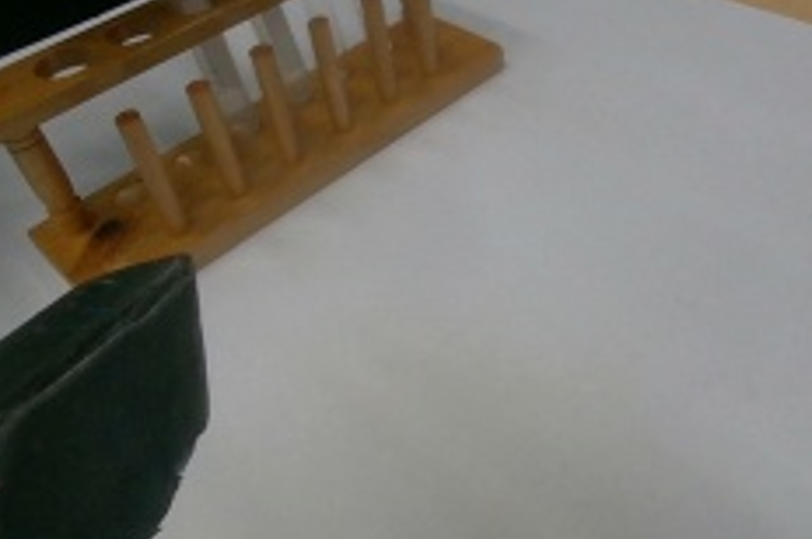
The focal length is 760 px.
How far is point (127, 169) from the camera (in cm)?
38.4
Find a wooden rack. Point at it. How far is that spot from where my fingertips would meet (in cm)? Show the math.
Where the fingertips would meet: pixel (556, 285), depth: about 11.2 cm
Wooden rack: pixel (204, 190), depth: about 34.3 cm
Forward = object depth - fingertip depth = 34.3 - 11.2 = 23.1 cm
Right of the fingertips: about -14.0 cm
Down from the fingertips: about -2.9 cm
Total distance = sqrt(forward^2 + right^2 + down^2) = sqrt(23.1^2 + (-14.0)^2 + (-2.9)^2) = 27.2 cm
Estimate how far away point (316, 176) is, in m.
0.354
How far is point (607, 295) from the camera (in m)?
0.303
